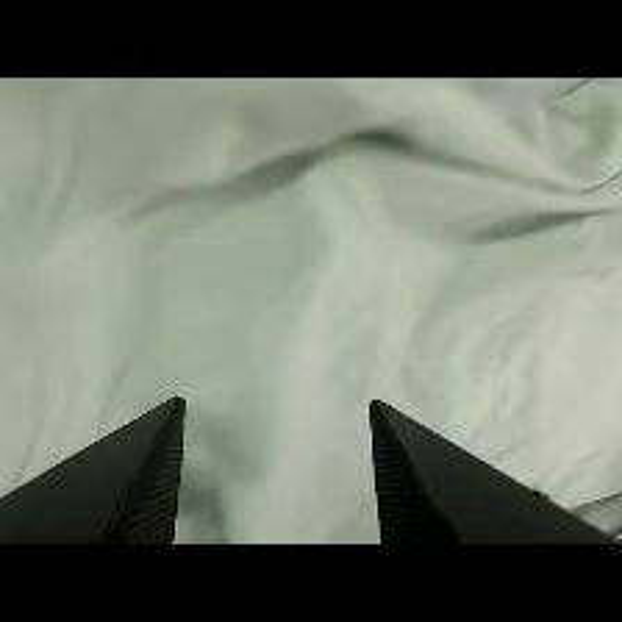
* **the spot at pixel (x=298, y=426) distance to camera:** 12.8 inches
* **camera range to the spot at pixel (x=295, y=495):** 13.6 inches
* **the spot at pixel (x=18, y=334) distance from lens:** 8.9 inches
* **measured distance the spot at pixel (x=29, y=409) to the spot at pixel (x=376, y=165):** 6.8 inches
* **depth to the spot at pixel (x=376, y=165):** 11.4 inches
* **straight-line distance the spot at pixel (x=298, y=426) to the spot at pixel (x=295, y=495):** 1.7 inches
